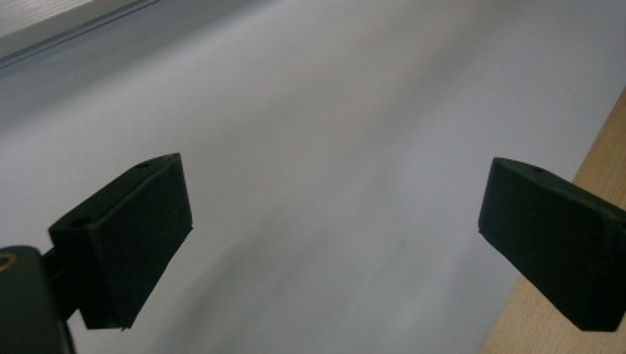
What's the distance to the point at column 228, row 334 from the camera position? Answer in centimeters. 11.4 cm
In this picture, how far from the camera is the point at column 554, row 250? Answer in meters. 0.071 m
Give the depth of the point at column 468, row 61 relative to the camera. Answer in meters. 0.204 m
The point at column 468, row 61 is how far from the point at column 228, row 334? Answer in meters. 0.206 m
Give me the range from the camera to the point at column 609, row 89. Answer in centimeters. 20.4 cm
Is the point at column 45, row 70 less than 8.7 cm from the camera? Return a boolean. false
